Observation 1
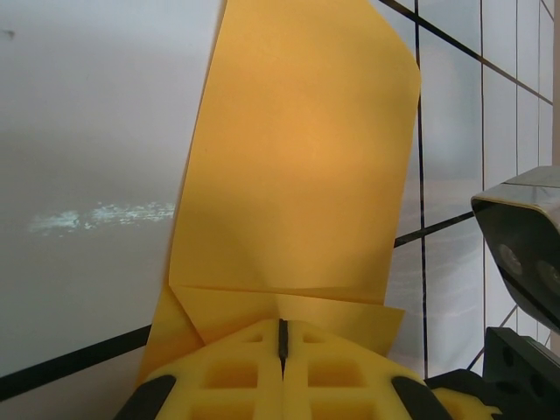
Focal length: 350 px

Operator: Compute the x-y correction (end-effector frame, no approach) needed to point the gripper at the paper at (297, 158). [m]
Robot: 0.004 meters to the right; 0.040 meters up
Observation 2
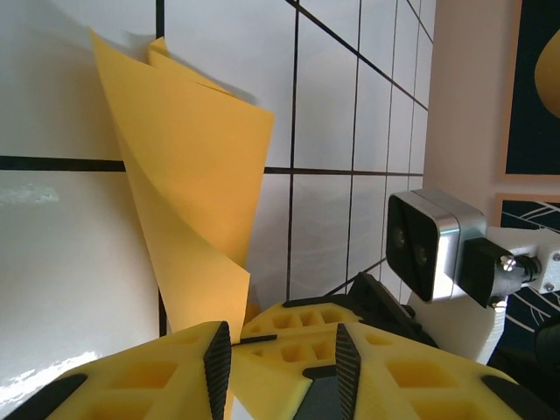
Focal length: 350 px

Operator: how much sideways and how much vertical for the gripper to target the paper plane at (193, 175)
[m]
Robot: 0.038 meters to the left; 0.020 meters up
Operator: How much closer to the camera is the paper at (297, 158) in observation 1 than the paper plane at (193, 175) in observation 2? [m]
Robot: 0.044 meters
